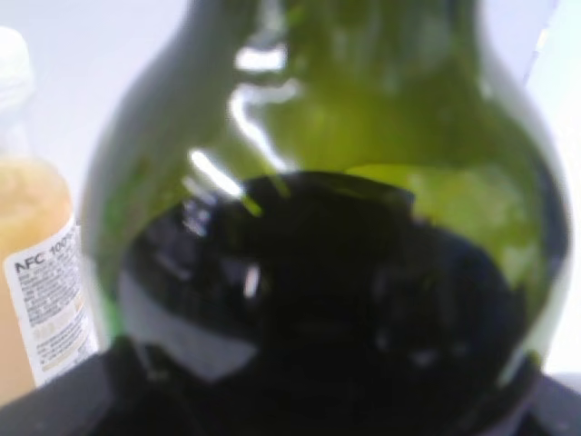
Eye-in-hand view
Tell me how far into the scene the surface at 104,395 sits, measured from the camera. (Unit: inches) I'd estimate 2.8 inches.
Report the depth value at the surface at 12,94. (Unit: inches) Estimated at 5.7 inches.
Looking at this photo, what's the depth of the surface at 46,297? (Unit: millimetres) Roughly 164 millimetres from the viewpoint.
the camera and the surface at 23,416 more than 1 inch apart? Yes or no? Yes.
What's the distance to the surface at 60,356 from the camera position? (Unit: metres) Close to 0.180 metres.
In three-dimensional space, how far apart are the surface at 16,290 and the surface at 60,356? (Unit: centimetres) 4.2 centimetres or so.
